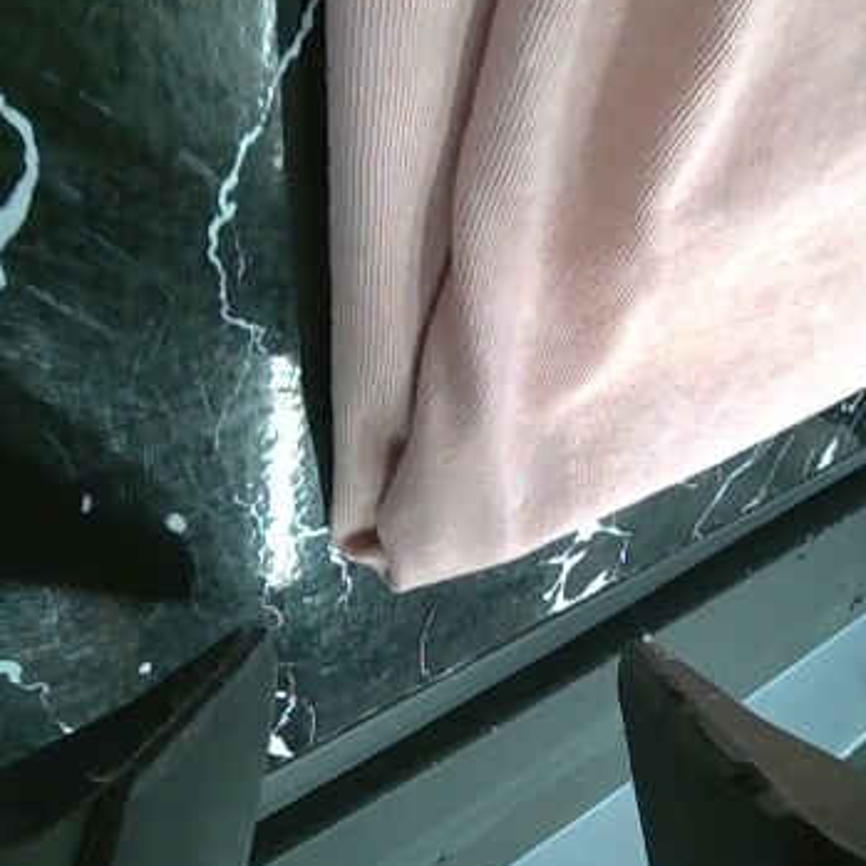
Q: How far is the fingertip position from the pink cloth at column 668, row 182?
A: 7.5 cm
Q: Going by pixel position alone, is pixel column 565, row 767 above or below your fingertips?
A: below
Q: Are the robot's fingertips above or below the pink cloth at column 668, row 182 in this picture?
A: below
